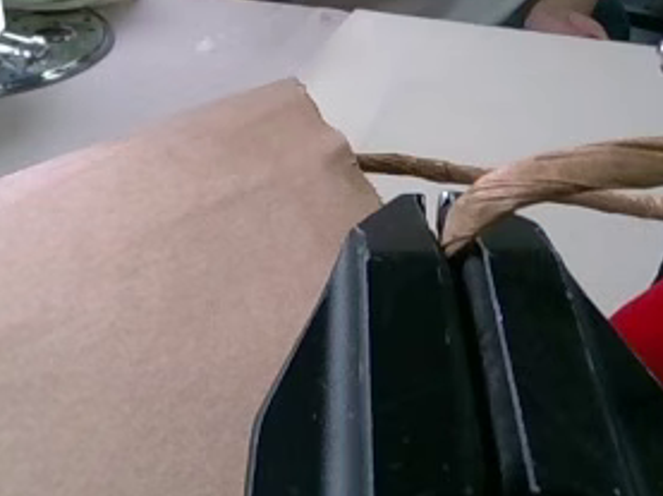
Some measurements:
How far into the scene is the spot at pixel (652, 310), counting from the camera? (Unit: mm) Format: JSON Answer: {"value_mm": 153}
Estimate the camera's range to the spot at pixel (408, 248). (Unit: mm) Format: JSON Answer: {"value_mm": 76}
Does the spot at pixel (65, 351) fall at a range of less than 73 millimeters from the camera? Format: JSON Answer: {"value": false}
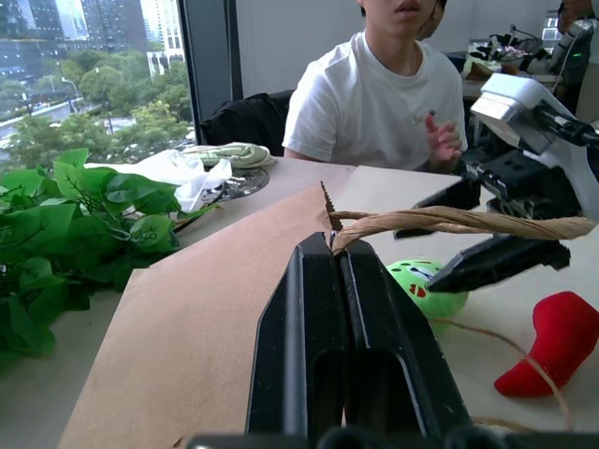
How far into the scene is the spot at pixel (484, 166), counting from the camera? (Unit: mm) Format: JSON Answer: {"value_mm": 238}
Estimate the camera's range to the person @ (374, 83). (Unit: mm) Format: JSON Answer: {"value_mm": 830}
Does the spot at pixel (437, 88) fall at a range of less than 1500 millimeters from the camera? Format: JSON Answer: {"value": true}
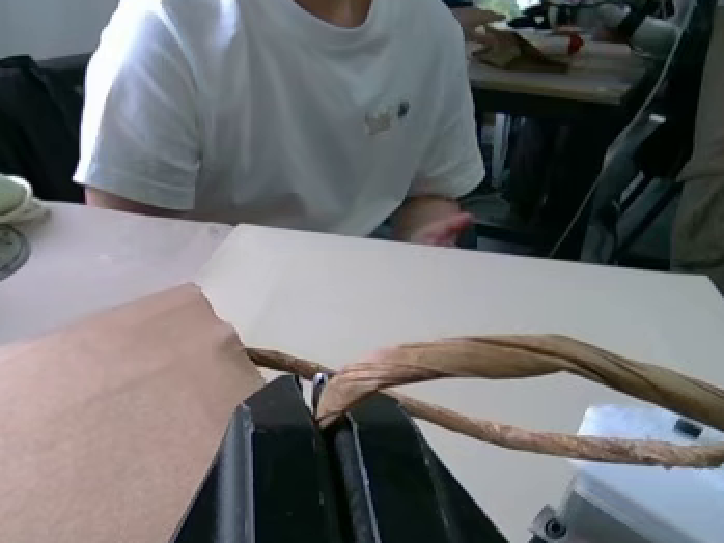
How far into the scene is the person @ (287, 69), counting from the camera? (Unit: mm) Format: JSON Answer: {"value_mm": 878}
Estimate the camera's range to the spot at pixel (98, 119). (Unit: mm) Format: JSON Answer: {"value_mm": 807}
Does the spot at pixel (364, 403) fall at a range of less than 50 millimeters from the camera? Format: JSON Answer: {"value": false}
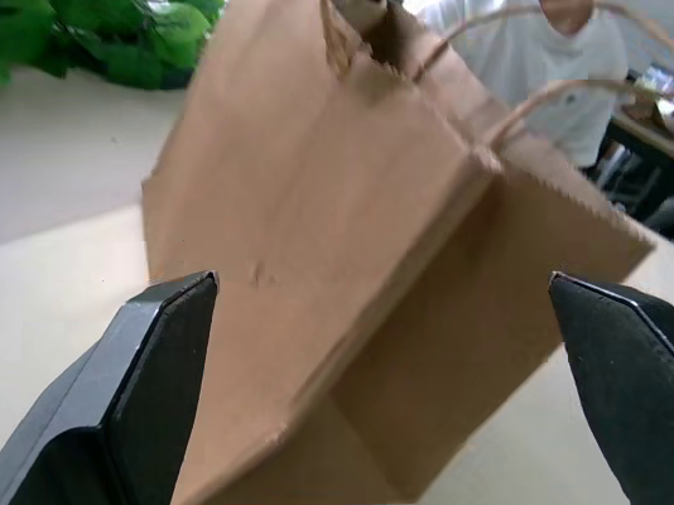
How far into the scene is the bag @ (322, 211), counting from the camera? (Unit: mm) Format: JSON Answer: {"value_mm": 146}
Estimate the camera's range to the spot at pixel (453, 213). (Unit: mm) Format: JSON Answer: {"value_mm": 110}
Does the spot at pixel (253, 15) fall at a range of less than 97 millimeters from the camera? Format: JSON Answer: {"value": false}
